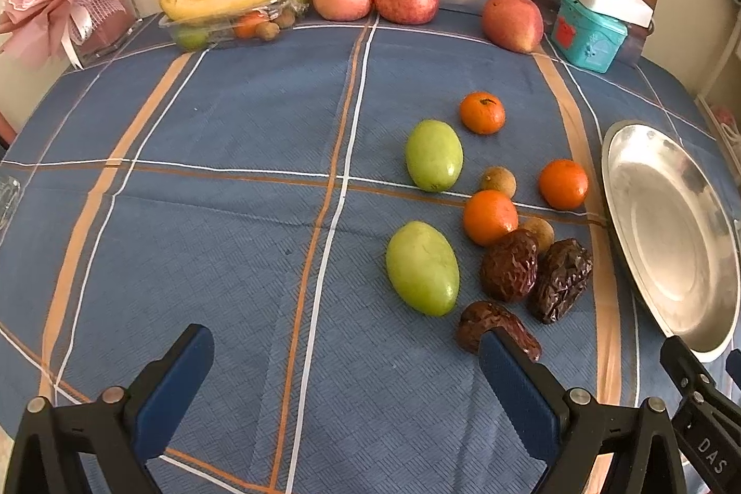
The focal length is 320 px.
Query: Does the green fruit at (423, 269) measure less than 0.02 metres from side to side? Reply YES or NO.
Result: NO.
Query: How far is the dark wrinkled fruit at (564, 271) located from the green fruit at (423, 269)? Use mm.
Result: Approx. 92 millimetres.
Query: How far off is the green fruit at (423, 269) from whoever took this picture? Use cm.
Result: Approx. 16.0 centimetres.
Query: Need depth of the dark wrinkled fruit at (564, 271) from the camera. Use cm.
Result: Approx. 15.7 centimetres.
